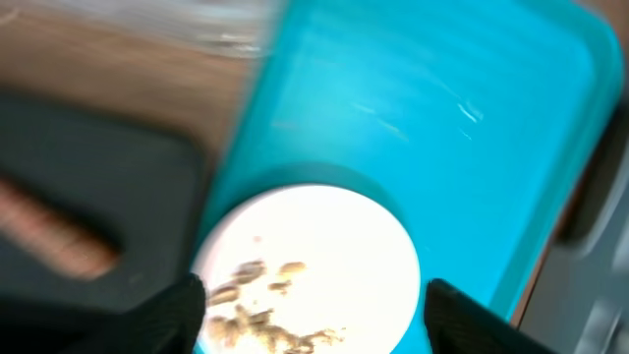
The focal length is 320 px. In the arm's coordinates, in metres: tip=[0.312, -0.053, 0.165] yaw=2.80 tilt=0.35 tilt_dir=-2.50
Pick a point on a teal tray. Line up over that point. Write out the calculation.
Teal tray: pixel (430, 104)
Spot straight below the gripper: (274, 189)
Gap right in the picture ≈ 0.133 m
Gap up in the picture ≈ 0.067 m
Picture right, in the arm's axes = (cos(yaw), sin(yaw)) = (cos(2.80), sin(2.80)) = (-0.942, 0.335)
Picture up, in the arm's axes = (-sin(yaw), cos(yaw)) = (-0.335, -0.942)
Move = gap right · picture right + gap up · picture up = 0.133 · (-0.942, 0.335) + 0.067 · (-0.335, -0.942) = (-0.148, -0.019) m
New position = tip + move = (0.312, -0.053) + (-0.148, -0.019) = (0.164, -0.072) m
Distance to move = √((-0.148)² + (-0.019)²) = 0.149 m
Lined up already (within 0.02 m)? 0.149 ≥ 0.02, so no
